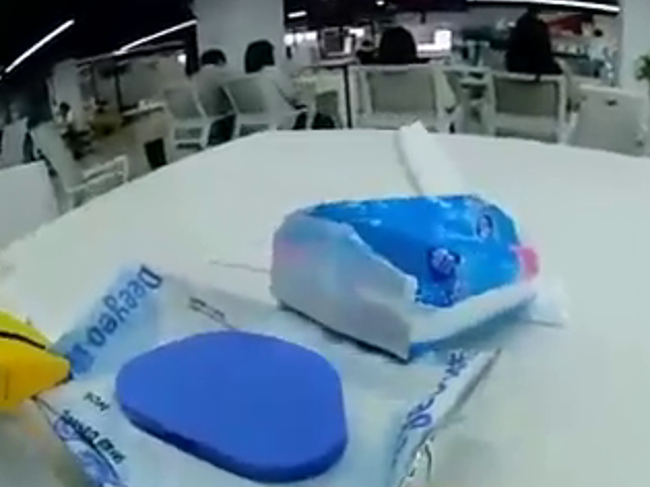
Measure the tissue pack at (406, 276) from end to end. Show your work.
Physical size ~ 15.7 cm
Endpoints: (271, 281), (535, 273)
Apparent size = sqrt((535 - 271)**2 + (281 - 273)**2) = 264 px
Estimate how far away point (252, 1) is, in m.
4.11
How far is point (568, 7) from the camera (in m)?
4.06
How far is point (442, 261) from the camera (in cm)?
22.0
